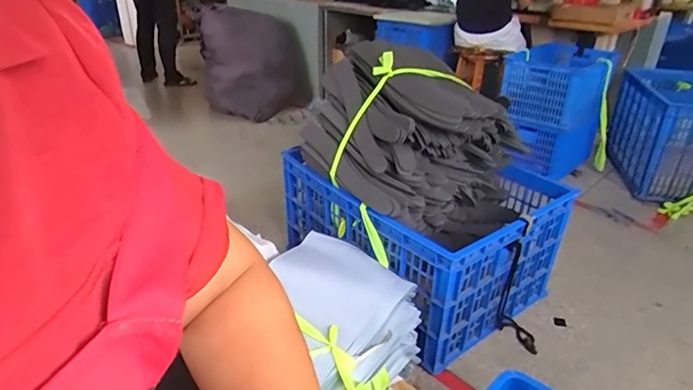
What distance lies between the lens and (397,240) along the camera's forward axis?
4.253 ft

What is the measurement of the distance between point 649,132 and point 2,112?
2.727 metres

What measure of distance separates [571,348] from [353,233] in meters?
0.740

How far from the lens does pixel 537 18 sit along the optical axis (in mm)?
2412

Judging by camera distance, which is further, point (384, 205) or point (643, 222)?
point (643, 222)

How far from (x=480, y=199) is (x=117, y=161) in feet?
4.792

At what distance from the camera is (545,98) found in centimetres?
219.6

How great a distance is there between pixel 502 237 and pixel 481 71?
1374 mm

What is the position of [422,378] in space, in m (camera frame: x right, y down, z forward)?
(0.216, 0.522, 1.331)

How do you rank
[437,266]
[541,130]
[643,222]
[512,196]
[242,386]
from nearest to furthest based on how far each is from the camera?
[242,386] → [437,266] → [512,196] → [643,222] → [541,130]

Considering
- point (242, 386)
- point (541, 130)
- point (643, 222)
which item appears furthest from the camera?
point (541, 130)

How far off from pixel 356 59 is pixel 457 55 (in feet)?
4.159

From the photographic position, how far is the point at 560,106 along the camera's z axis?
218.1 cm

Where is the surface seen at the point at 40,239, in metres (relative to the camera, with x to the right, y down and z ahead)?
(-0.115, 0.017, 0.175)

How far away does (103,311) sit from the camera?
19.8 cm

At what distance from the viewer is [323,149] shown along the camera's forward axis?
142.6 cm

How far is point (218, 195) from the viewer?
0.339m

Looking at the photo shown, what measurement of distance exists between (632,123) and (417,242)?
195.1 centimetres

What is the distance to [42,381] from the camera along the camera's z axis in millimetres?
161

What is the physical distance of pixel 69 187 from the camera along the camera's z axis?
19.2cm

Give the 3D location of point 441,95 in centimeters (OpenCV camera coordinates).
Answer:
(26.8, -28.0, 132.1)

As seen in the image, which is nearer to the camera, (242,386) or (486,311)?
(242,386)

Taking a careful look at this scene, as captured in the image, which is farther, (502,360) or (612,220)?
(612,220)
